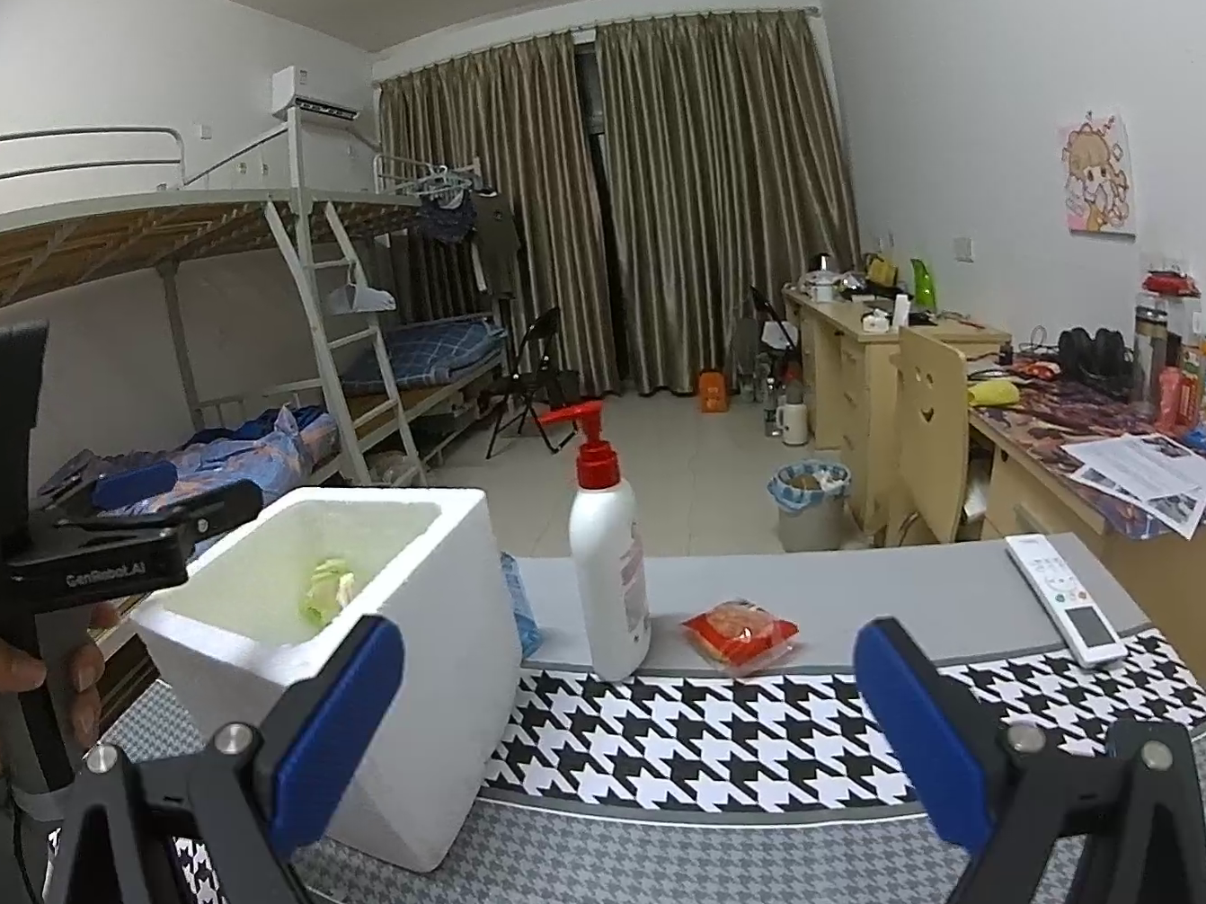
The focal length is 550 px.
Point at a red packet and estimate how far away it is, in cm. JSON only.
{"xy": [740, 631], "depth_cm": 38.5}
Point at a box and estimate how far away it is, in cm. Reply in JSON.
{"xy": [432, 690], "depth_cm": 25.6}
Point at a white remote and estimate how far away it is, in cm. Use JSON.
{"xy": [1068, 598], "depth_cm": 34.4}
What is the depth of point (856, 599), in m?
0.434
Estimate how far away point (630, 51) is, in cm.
302.1
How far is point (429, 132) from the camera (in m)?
3.407
